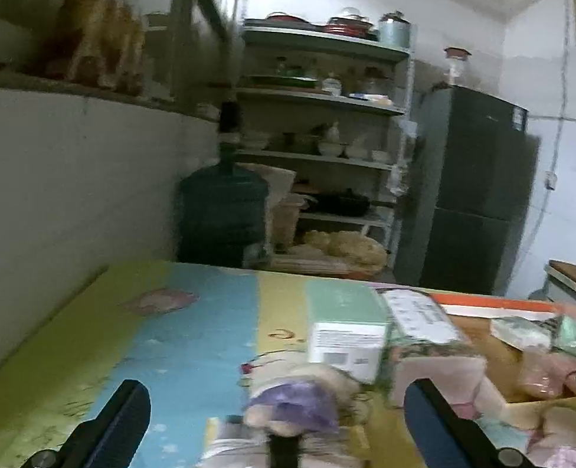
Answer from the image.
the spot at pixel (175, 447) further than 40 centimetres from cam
No
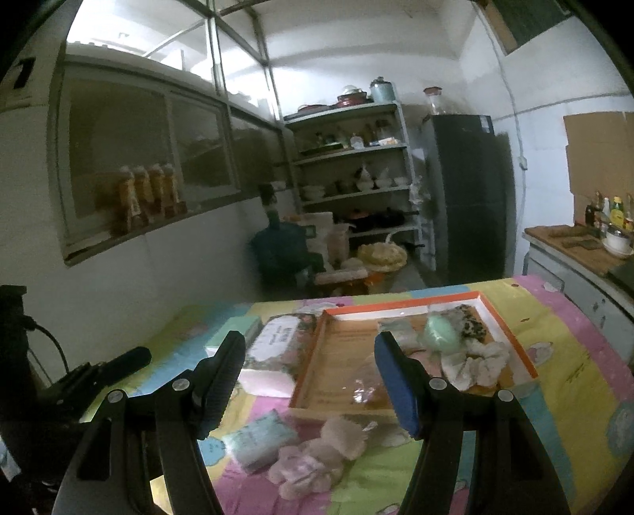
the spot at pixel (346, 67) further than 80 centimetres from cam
Yes
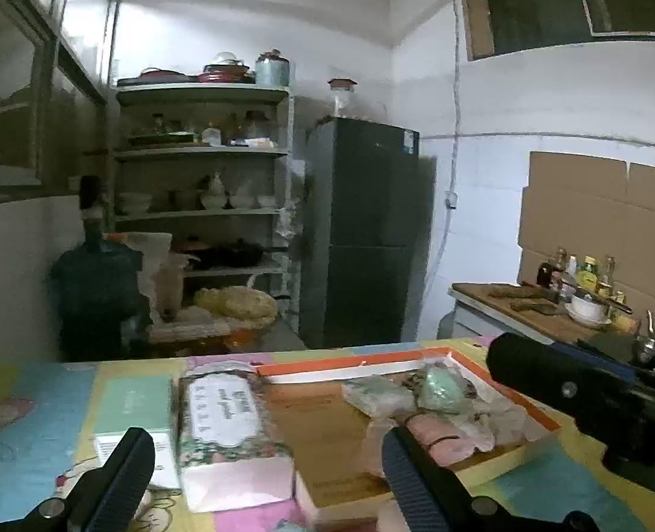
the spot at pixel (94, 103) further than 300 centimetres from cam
No
